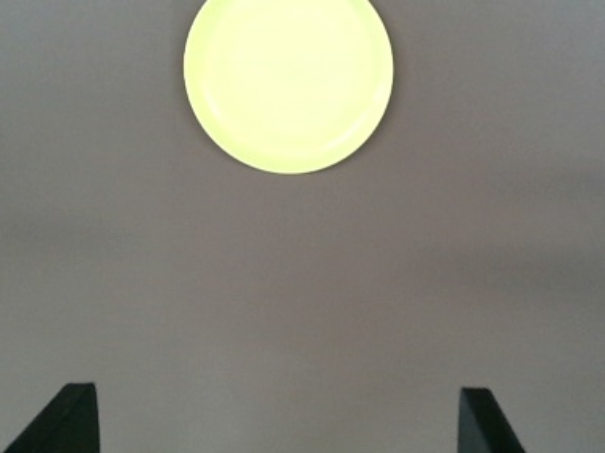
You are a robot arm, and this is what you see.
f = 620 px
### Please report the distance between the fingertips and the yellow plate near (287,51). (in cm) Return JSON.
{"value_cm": 42.3}

